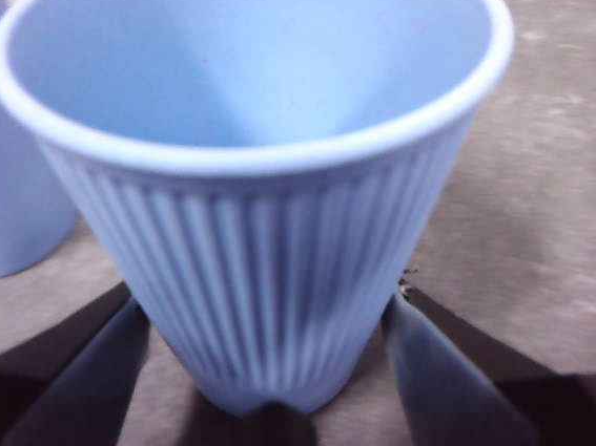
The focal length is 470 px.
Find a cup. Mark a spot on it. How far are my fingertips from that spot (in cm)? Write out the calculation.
Where the fingertips would meet: pixel (267, 283), depth ≈ 13.4 cm
Cup: pixel (249, 110), depth ≈ 11.9 cm
Ahead = object depth - fingertip depth = 11.9 - 13.4 = -1.5 cm
Right of the fingertips ≈ -0.5 cm
Down from the fingertips ≈ -4.7 cm
Straight-line distance = √(ahead² + right² + down²) = √((-1.5)² + (-0.5)² + (-4.7)²) = 5.0 cm
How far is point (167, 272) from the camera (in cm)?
7.1
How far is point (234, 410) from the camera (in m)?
0.127
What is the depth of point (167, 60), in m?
0.105
